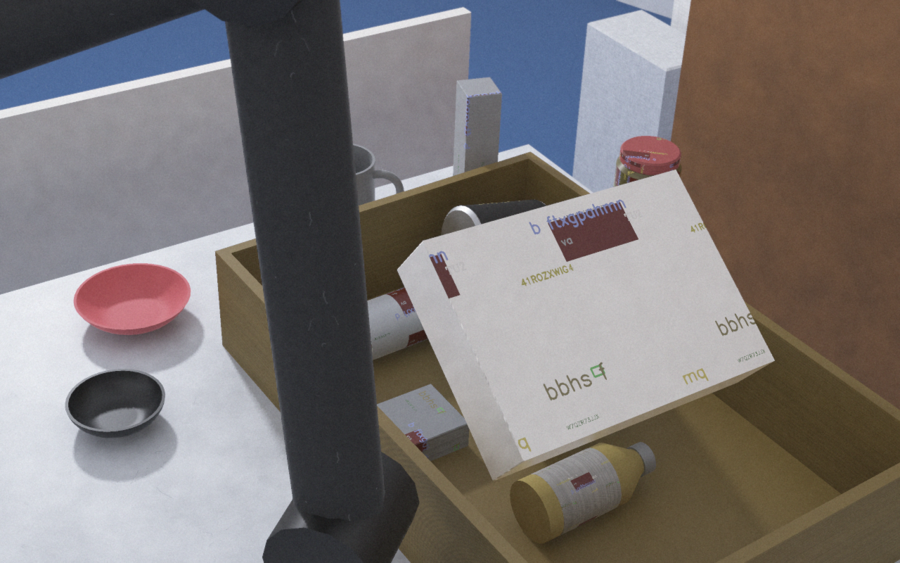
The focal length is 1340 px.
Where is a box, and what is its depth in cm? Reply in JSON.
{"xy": [581, 319], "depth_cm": 116.9}
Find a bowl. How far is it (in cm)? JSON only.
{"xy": [132, 298], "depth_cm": 148.6}
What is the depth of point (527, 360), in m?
1.13
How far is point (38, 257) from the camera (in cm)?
169.1
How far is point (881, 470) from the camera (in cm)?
121.3
